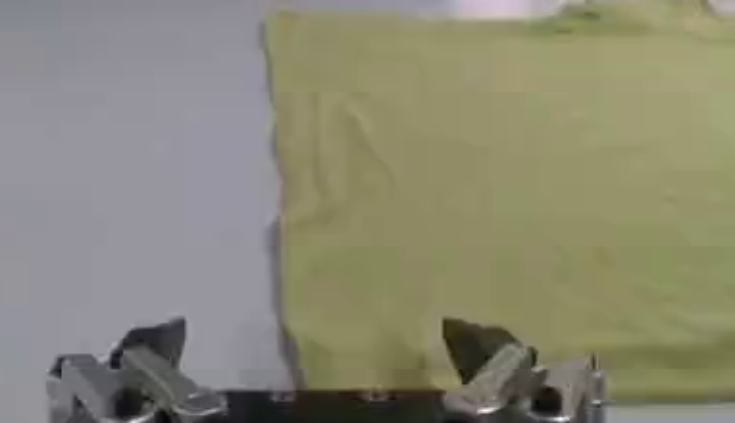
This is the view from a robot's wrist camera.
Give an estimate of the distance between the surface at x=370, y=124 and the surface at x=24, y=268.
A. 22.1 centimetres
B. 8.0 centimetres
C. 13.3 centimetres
A
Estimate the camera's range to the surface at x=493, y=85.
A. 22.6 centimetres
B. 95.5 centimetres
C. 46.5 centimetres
C
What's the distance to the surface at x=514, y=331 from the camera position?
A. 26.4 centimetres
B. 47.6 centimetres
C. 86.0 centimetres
A
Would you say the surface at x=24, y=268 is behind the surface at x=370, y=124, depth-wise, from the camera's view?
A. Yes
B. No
B
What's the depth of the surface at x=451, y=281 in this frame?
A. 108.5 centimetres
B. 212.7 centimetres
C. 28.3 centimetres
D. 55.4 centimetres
C
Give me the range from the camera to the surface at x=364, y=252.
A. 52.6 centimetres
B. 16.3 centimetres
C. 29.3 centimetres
C
